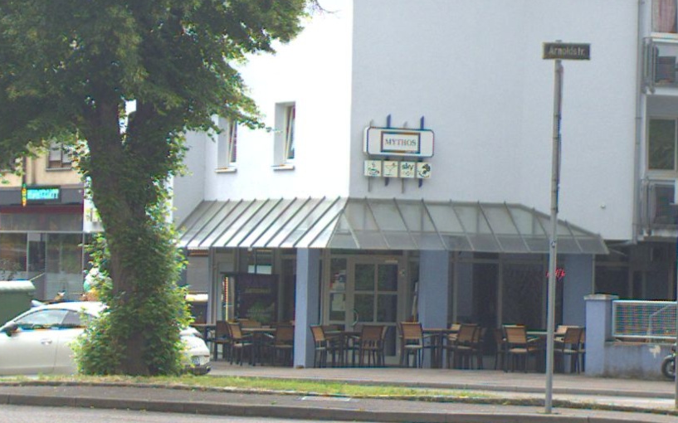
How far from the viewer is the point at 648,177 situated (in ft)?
190

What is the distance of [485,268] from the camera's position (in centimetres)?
6497

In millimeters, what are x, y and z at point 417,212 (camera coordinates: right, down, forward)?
(1536, 24, 56179)

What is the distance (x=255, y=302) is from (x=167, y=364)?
80.2 ft

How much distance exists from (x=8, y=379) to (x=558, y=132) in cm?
2191

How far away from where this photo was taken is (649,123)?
5782 cm

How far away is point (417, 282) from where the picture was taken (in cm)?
6399

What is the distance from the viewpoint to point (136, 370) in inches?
1494

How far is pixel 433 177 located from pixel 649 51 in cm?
531

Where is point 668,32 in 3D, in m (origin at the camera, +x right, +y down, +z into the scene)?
(6.68, -3.60, 57.86)

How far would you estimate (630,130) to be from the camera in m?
57.8

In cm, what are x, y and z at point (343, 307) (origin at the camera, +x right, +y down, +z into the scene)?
(8, 193, 5751)

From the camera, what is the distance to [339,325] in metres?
57.4

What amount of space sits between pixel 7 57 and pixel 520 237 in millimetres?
21129

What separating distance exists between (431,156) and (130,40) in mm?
20588

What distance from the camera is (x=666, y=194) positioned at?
57.8 metres

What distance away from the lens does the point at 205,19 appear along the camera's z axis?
38.8 m
